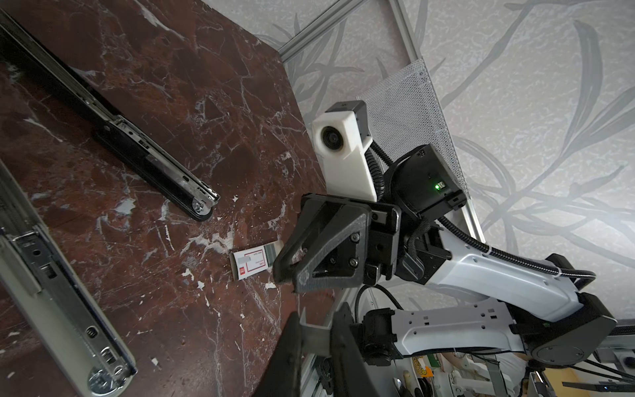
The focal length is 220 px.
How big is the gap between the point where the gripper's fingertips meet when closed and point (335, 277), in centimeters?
8.1

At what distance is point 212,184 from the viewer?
358mm

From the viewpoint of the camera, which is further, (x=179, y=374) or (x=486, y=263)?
(x=486, y=263)

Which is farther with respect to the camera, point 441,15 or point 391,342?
point 441,15

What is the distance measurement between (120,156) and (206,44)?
0.303 meters

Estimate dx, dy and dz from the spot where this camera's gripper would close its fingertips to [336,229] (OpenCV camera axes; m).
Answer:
(0.016, -0.028, 0.078)

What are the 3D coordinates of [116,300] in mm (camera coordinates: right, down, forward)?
(-198, 95, 220)

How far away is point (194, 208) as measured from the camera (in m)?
0.309

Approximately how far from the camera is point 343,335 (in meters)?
0.077

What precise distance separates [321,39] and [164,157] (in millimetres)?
657

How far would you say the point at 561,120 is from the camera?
53.9 centimetres

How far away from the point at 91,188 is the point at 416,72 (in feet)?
2.095

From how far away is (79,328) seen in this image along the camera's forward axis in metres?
0.178

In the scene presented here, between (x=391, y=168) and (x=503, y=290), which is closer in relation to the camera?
(x=391, y=168)

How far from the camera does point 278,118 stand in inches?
23.57

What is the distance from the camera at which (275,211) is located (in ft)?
1.554

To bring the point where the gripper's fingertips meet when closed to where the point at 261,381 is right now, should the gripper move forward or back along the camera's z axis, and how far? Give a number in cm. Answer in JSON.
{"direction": "back", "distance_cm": 3.3}

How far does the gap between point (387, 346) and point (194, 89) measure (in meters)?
0.561

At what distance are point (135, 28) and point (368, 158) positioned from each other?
15.12 inches

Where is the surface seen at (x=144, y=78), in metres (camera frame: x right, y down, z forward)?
(-0.240, -0.155, 0.310)

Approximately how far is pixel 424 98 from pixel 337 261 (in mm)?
577

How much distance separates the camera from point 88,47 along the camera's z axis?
0.264 m

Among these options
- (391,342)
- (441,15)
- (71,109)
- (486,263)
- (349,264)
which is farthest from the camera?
(441,15)

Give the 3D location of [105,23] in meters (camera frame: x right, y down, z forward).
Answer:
(-0.273, -0.211, 0.288)

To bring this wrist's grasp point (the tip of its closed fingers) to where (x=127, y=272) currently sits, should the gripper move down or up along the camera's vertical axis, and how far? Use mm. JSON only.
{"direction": "down", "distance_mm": 22}

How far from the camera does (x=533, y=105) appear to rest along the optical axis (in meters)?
0.555

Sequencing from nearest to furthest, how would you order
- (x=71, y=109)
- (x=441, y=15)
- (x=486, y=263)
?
(x=71, y=109) → (x=486, y=263) → (x=441, y=15)
